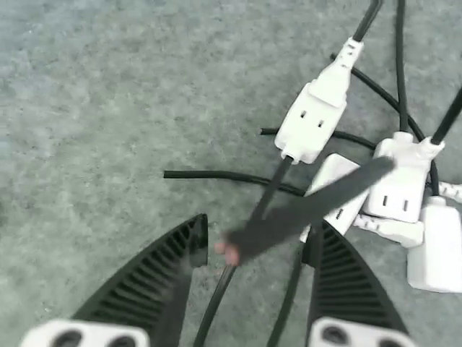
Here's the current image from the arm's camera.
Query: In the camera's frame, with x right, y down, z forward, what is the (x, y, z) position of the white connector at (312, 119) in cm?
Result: (4.5, -3.3, 19.9)
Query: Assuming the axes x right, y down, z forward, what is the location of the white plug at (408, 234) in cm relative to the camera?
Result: (10.3, 3.7, 19.9)
